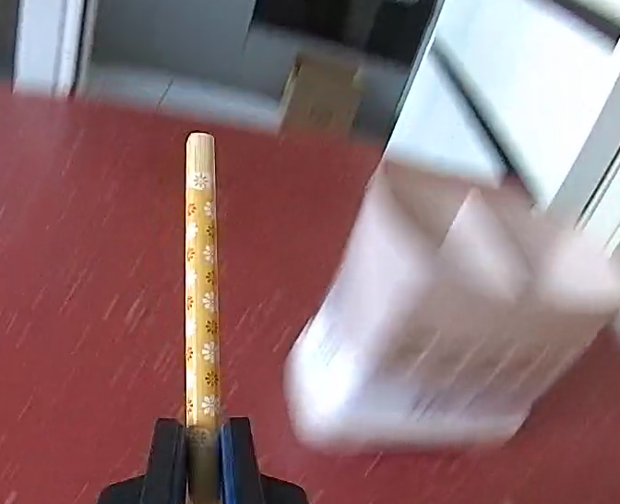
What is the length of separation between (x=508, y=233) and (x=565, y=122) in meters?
0.51

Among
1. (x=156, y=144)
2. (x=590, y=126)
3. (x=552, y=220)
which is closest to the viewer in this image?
(x=552, y=220)

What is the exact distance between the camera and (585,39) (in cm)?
70.0

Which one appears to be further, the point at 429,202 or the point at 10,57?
the point at 10,57

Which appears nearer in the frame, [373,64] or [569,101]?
[569,101]

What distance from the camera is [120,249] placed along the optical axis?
14.82 inches

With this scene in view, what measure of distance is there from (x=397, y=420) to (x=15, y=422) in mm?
204

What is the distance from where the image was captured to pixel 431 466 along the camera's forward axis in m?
0.32

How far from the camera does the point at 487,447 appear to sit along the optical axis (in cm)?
34.5

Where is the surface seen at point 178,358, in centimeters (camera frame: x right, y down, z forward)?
(-7.5, 6.2, 31.9)

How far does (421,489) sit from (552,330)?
0.12 meters

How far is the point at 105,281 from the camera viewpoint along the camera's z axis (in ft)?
1.14

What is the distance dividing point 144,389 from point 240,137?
330 mm

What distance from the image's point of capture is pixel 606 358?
1.562 feet

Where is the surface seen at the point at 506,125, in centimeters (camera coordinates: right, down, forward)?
(33.9, -21.4, 91.2)

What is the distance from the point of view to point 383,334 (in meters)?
0.26

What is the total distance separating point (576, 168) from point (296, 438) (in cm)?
57.9

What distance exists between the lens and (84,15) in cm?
52.6

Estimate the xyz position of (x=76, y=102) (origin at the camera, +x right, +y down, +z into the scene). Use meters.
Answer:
(-0.229, -0.153, 0.523)

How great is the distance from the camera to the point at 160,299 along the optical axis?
13.86 inches

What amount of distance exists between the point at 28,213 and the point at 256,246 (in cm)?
17.2

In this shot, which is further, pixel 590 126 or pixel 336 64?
pixel 336 64

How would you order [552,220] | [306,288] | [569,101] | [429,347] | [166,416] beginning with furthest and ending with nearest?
1. [569,101]
2. [306,288]
3. [552,220]
4. [166,416]
5. [429,347]
